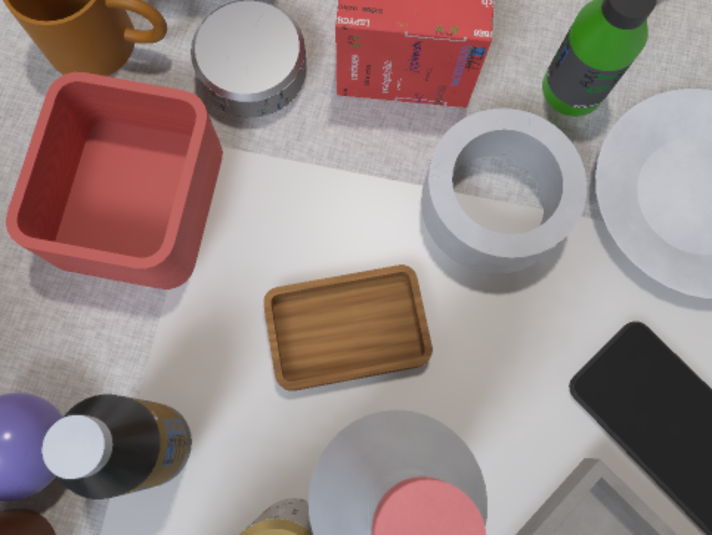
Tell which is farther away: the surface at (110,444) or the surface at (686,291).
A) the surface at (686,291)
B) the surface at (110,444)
A
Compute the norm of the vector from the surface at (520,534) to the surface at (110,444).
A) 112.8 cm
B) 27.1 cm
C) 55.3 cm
B
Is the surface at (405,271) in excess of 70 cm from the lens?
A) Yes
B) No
B
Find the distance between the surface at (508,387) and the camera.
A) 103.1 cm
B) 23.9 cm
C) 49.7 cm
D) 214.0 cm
C
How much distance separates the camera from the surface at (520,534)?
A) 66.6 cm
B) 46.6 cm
B
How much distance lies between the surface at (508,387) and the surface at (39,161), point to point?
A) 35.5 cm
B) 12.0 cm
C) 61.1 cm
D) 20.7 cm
A
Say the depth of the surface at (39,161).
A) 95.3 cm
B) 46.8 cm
B
